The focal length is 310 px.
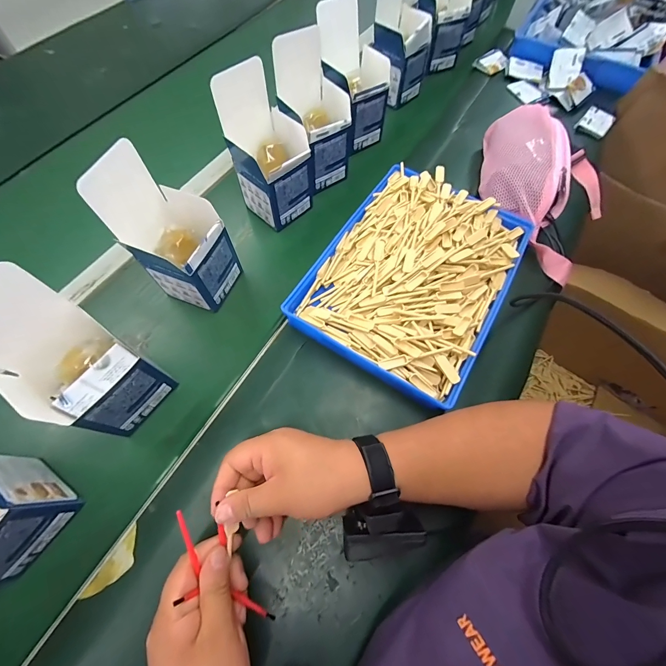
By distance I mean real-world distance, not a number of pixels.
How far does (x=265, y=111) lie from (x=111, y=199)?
24.6 centimetres

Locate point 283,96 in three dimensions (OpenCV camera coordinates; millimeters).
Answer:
(-73, -344, 449)

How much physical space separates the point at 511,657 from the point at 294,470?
17.3 cm

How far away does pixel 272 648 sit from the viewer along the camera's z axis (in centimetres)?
28.5

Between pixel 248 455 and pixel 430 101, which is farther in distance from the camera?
pixel 430 101

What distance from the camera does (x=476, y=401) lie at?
399mm

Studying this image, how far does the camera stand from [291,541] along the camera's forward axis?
33.1cm

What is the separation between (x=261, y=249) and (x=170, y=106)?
20.44 inches

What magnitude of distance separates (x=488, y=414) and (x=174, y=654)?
319mm

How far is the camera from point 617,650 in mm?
163

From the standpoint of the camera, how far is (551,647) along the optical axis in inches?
7.19

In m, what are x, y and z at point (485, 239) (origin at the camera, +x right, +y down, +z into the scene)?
(0.214, -0.132, 0.442)

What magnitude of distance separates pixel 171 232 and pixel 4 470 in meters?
0.28

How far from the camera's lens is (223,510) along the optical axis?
0.26 m

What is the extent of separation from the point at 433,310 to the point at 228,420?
28.9 centimetres

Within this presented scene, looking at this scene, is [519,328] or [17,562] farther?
[519,328]

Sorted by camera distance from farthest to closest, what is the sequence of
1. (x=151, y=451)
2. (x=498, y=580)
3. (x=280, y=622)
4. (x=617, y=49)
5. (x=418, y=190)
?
(x=617, y=49) > (x=418, y=190) > (x=151, y=451) > (x=280, y=622) > (x=498, y=580)

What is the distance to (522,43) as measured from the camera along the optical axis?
0.67m

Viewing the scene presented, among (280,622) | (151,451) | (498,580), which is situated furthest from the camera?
(151,451)

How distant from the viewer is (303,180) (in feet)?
1.51

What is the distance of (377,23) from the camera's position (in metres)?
0.56

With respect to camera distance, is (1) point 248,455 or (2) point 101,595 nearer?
(1) point 248,455

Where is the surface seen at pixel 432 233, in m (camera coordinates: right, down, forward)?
(0.136, -0.138, 0.430)
